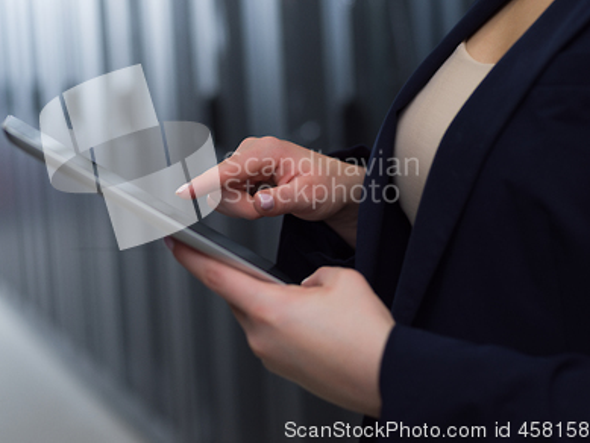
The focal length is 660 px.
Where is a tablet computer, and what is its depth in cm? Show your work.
Pixel: (144, 204)
Edge pixels: (2, 125), (290, 282)
Apparent size = sqrt((290 - 2)**2 + (282 - 125)**2) = 328 px
Real size ~ 23.0 cm
Depth = focal length * real size / apparent size = 660 * 23.0 / 328 = 46.3 cm
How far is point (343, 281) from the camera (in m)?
0.46
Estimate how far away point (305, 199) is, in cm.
65.8
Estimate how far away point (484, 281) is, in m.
0.50
